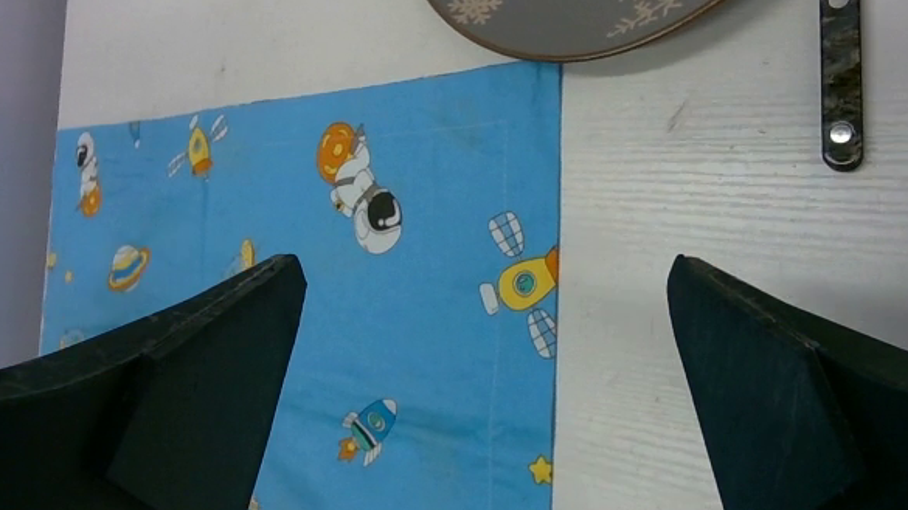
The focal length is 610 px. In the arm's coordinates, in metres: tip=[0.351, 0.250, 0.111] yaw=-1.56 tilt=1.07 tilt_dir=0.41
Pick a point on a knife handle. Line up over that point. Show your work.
Knife handle: at (840, 31)
Spot straight below the gripper: (654, 254)
Error right in the picture ~ 0.068 m
Error up in the picture ~ 0.075 m
Picture right, in the arm's axes = (cos(yaw), sin(yaw)) = (cos(-1.56), sin(-1.56)) = (0.011, -1.000)
Picture up, in the arm's axes = (-sin(yaw), cos(yaw)) = (1.000, 0.011)
Move = error right * picture right + error up * picture up = 0.068 * (0.011, -1.000) + 0.075 * (1.000, 0.011) = (0.076, -0.067) m
New position = tip + move = (0.351, 0.250) + (0.076, -0.067) = (0.427, 0.183) m
Distance to move = sqrt(0.076**2 + (-0.067)**2) = 0.101 m
Lined up before the move (within 0.02 m)? 0.101 >= 0.02, so no
